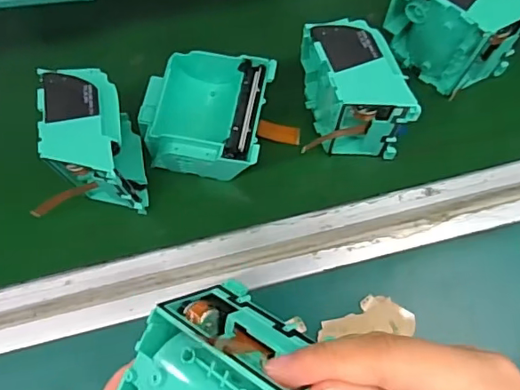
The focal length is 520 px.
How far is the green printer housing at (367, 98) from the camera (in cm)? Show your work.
Edge pixels: (360, 20), (360, 155)
Actual size ≈ 8.5 cm
Apparent size = 155 - 20 = 135 px
Distance from the camera = focal length · actual size / apparent size = 520 · 8.5 / 135 = 32.7 cm
